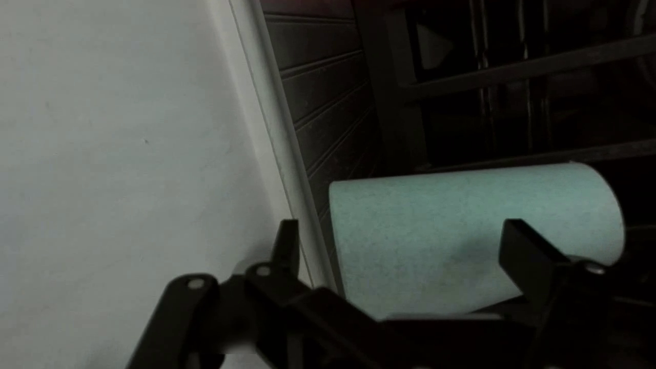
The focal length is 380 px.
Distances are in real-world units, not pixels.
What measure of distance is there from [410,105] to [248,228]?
0.125 m

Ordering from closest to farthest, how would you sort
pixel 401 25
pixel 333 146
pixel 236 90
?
pixel 401 25 → pixel 236 90 → pixel 333 146

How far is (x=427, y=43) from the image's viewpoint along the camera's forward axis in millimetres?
214

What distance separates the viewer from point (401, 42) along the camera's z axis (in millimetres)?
202

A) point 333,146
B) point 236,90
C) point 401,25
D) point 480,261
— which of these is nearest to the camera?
point 480,261

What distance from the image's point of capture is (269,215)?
26.8 centimetres

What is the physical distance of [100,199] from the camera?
0.145 metres

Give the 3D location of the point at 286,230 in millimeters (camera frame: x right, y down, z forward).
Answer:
(-17, 17, 144)

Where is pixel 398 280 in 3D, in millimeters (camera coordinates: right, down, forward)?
(31, 42, 168)

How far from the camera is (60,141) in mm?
135

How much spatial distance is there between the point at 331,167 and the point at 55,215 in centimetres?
27.0

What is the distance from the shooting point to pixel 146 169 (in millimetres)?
169

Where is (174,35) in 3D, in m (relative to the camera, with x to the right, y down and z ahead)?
(-0.082, -0.080, 0.199)

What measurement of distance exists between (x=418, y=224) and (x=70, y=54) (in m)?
0.156

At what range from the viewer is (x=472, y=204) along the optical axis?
0.173 m

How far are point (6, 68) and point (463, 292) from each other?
19.4cm

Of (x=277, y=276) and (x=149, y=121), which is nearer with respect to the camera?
(x=277, y=276)

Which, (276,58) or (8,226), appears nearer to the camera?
(8,226)

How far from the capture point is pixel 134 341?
0.150m

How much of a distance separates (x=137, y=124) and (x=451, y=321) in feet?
0.493

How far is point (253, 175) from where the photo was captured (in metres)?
0.255

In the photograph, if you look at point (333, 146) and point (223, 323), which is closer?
point (223, 323)

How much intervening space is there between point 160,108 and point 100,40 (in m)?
0.037
